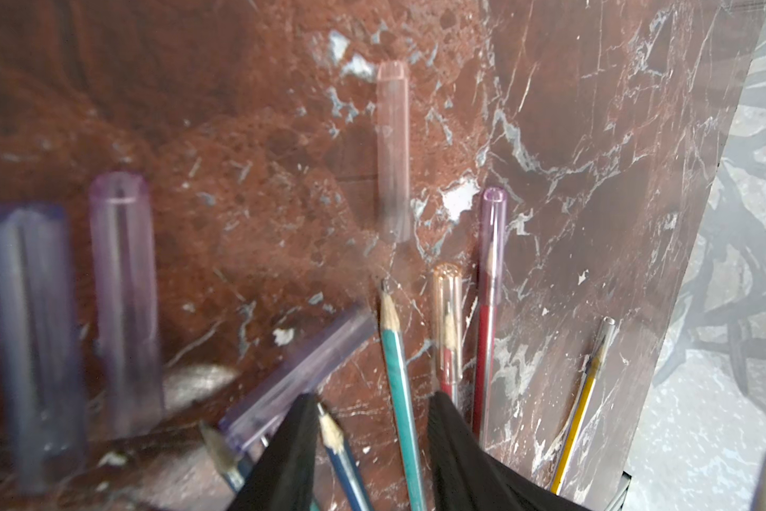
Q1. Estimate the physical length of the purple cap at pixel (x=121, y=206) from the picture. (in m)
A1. about 0.054 m

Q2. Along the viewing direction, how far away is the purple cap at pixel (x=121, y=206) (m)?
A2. about 0.066 m

